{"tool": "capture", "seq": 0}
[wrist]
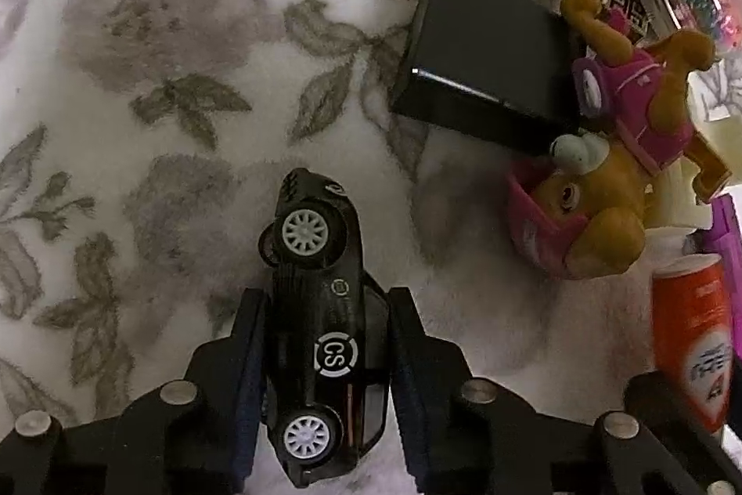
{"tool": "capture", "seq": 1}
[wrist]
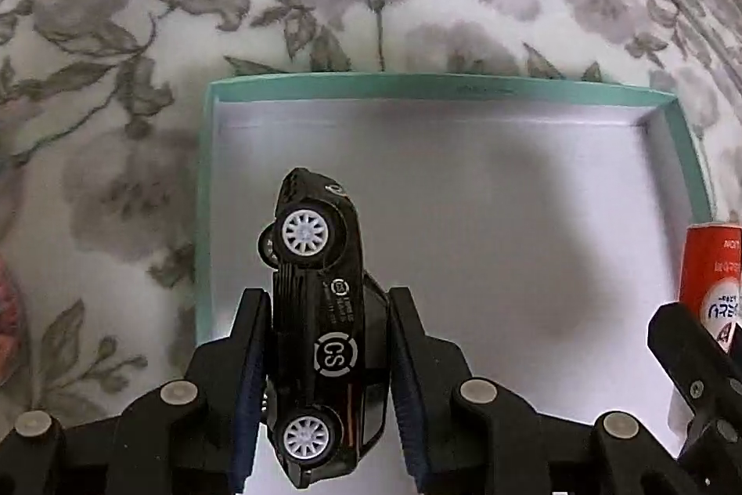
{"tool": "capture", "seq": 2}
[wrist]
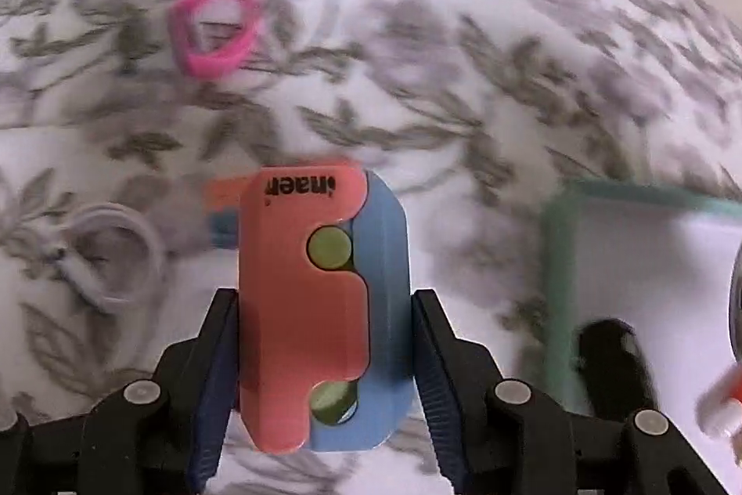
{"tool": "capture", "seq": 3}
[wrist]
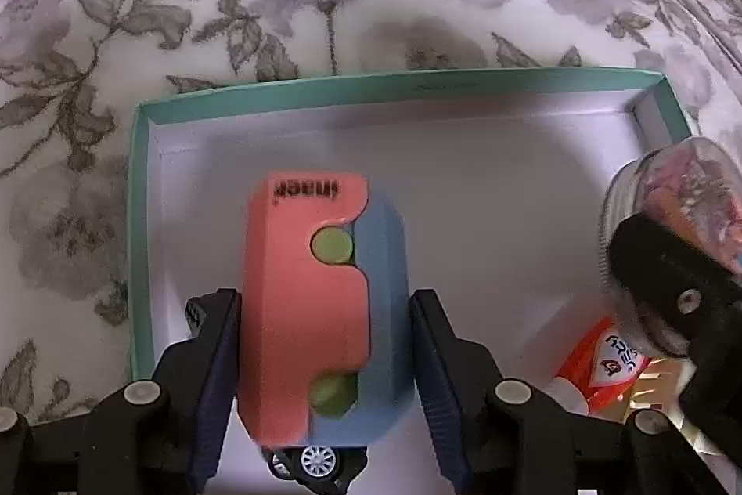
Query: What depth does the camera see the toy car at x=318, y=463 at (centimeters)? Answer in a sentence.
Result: The toy car at x=318, y=463 is at a depth of 11.4 centimeters.
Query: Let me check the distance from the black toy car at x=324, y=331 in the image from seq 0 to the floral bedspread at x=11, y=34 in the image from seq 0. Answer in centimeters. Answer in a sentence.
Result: distance from the black toy car at x=324, y=331 in the image from seq 0 to the floral bedspread at x=11, y=34 in the image from seq 0 is roughly 15.6 centimeters
